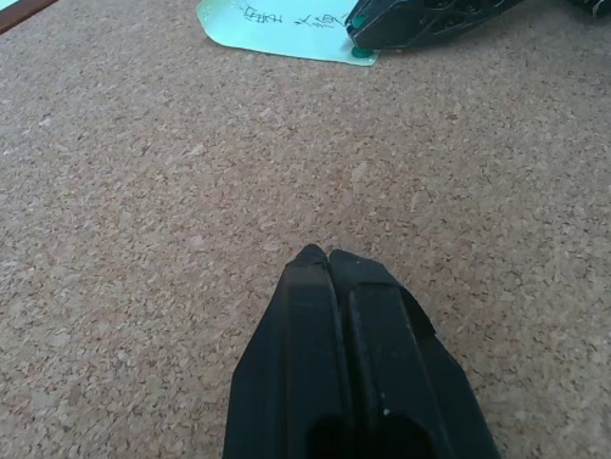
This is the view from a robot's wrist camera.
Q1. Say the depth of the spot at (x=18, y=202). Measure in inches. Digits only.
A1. 5.3

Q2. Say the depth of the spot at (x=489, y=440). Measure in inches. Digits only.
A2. 2.4

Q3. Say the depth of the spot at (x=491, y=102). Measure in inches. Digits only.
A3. 5.6

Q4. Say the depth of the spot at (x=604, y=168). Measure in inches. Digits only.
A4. 4.8

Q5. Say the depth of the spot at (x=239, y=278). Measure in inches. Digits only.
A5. 4.3

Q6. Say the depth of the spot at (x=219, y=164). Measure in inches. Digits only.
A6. 5.4

